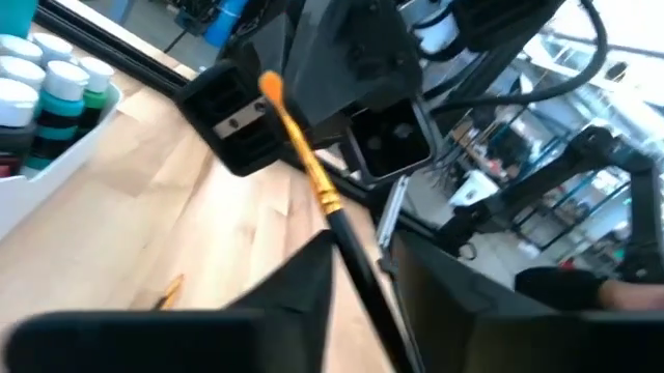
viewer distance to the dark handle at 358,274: 10.0 cm
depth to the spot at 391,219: 66.3 cm
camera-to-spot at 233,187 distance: 48.9 cm
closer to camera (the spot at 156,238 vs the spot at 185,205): the spot at 156,238
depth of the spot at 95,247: 29.0 cm
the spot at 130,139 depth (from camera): 42.5 cm
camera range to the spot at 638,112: 399.0 cm
